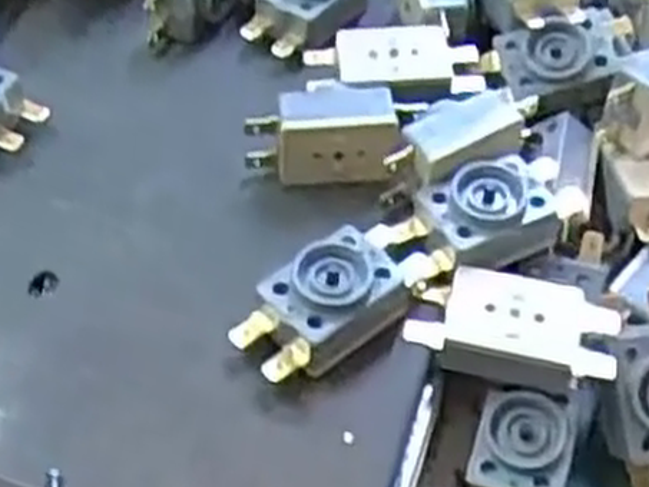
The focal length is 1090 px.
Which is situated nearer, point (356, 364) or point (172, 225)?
point (356, 364)

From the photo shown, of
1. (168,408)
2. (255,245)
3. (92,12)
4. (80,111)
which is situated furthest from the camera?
(92,12)

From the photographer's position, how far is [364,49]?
1.215 ft

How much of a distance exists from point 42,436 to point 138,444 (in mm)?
27

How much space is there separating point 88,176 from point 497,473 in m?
0.163

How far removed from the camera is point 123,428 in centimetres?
30.4

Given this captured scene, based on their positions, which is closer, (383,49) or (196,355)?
(196,355)

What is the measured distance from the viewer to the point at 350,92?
1.165 ft

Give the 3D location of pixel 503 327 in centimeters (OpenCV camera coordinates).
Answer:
(5.1, 2.4, 31.7)

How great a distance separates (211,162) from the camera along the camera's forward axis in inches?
14.42

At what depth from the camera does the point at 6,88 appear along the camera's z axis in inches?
14.39

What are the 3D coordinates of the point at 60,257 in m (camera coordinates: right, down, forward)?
(-0.084, 0.004, 0.343)

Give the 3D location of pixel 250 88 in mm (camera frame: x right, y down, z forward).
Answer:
(-27, -56, 389)

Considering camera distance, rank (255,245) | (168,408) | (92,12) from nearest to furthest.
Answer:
(168,408)
(255,245)
(92,12)

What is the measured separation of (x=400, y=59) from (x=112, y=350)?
0.453ft

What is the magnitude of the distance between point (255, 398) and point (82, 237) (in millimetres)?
84

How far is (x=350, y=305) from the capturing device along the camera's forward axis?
306 mm

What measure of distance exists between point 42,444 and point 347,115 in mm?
135

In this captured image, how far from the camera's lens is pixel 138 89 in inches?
15.38

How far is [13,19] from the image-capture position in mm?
415

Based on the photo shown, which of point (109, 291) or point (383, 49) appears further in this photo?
point (383, 49)

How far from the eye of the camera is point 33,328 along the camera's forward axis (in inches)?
12.77

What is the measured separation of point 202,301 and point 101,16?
5.82 inches
